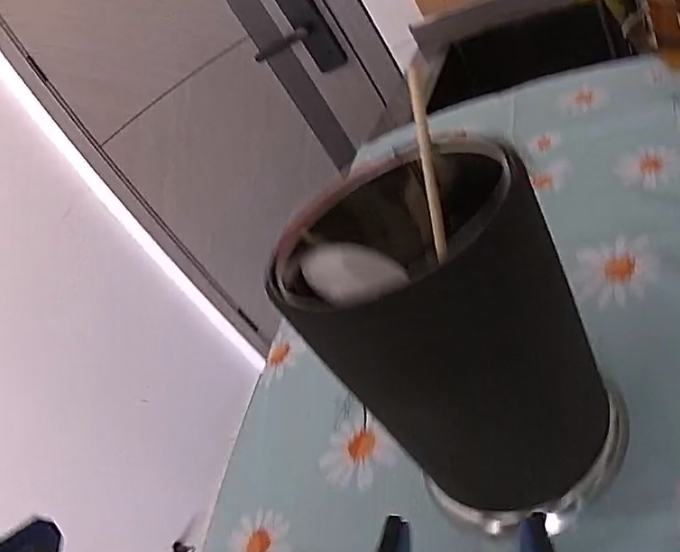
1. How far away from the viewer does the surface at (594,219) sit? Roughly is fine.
I'd estimate 40 centimeters.
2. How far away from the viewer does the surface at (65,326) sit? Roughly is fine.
I'd estimate 145 centimeters.
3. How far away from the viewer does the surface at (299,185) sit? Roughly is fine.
I'd estimate 149 centimeters.
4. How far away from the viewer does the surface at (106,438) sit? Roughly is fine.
I'd estimate 146 centimeters.
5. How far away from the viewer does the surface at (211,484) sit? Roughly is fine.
I'd estimate 172 centimeters.
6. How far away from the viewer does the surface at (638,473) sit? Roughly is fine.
I'd estimate 23 centimeters.
